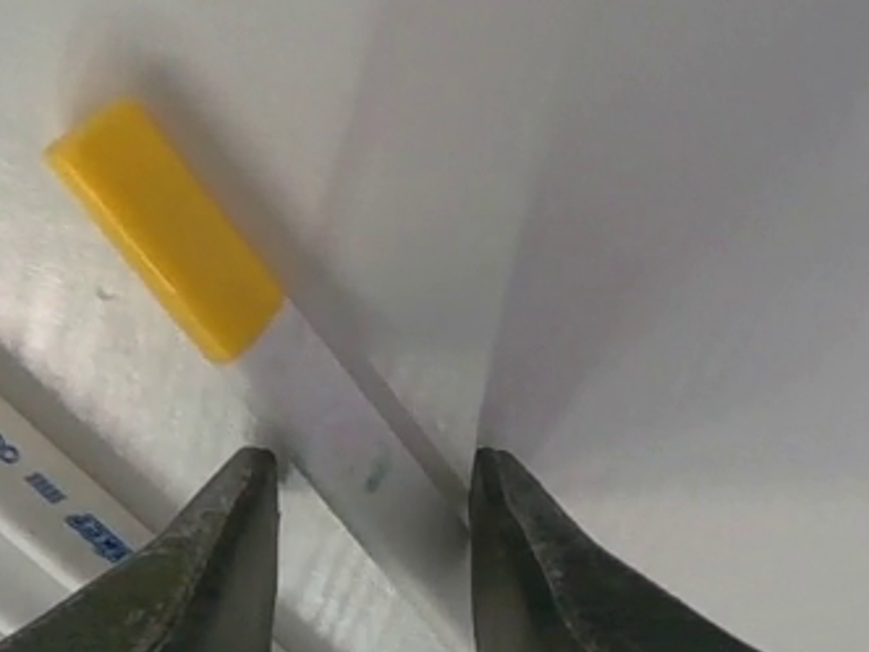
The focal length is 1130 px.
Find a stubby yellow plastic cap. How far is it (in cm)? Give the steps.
Position in the image: (116, 158)
Edges: (87, 123), (258, 335)
Span in pixels = √((258 - 87)² + (335 - 123)²) = 272 px
True span ≈ 3.1 cm
Distance from the camera = focal length × true span / span in pixels = 1130 × 3.1 / 272 = 12.9 cm
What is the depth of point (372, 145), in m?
0.127
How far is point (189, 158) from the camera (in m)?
0.129
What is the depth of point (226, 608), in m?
0.092
